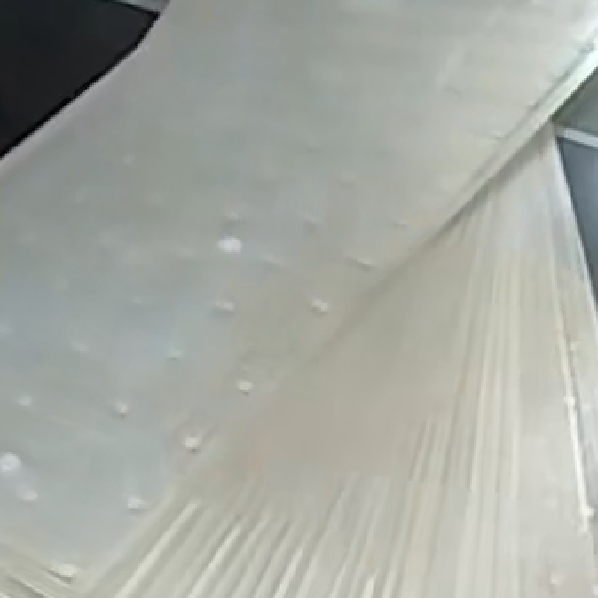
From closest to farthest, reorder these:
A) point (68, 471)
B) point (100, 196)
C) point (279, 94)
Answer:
1. point (68, 471)
2. point (100, 196)
3. point (279, 94)

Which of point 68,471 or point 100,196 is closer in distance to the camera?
point 68,471

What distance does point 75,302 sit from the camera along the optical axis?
0.263 m

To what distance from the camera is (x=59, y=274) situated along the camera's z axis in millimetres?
272

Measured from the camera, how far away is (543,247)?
0.956 ft

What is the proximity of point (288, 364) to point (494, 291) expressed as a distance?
5.7cm

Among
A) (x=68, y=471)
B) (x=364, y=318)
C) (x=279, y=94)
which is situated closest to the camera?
(x=68, y=471)

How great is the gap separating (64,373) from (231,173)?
7.9cm

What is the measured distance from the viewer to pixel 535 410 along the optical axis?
0.250m

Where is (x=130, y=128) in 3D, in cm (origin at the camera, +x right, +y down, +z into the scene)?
(-4.6, -4.6, 31.8)

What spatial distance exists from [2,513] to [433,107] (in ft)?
0.563

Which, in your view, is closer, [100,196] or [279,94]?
[100,196]

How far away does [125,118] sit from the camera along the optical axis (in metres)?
0.322

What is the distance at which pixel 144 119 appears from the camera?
32.1 cm

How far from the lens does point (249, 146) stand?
12.18 inches

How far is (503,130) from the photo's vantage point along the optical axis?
32.1 centimetres

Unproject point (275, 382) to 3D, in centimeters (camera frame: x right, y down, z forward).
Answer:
(-0.5, 1.8, 24.4)

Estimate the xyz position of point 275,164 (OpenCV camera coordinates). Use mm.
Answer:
(-6, -35, 303)

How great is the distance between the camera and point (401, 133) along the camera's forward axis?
31.7 centimetres

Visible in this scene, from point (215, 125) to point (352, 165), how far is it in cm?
4.1

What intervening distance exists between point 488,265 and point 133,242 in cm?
8.6
